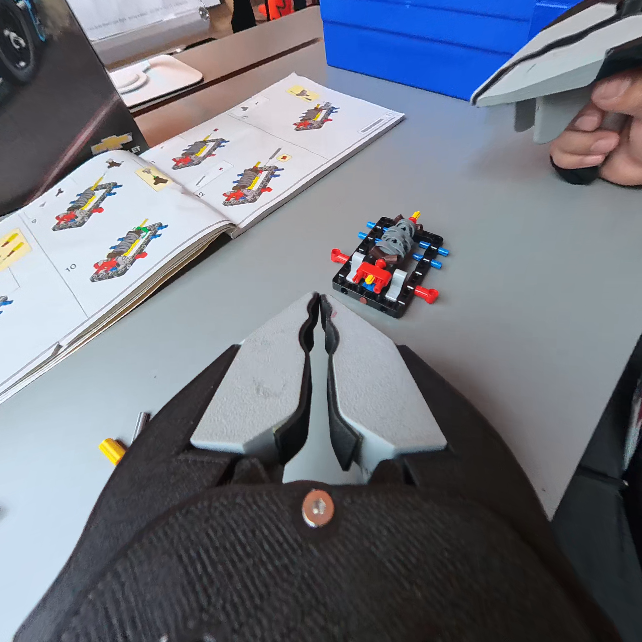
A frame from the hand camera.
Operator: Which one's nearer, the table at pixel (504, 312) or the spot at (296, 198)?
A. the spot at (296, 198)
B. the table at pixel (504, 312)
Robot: B.
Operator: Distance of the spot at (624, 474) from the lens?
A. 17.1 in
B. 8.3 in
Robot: B.
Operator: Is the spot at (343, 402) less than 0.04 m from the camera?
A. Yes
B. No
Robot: B.
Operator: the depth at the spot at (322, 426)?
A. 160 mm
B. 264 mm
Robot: A.
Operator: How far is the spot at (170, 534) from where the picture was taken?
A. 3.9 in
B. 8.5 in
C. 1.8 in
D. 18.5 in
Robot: C.
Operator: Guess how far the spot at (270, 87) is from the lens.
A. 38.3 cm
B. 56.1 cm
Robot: A.
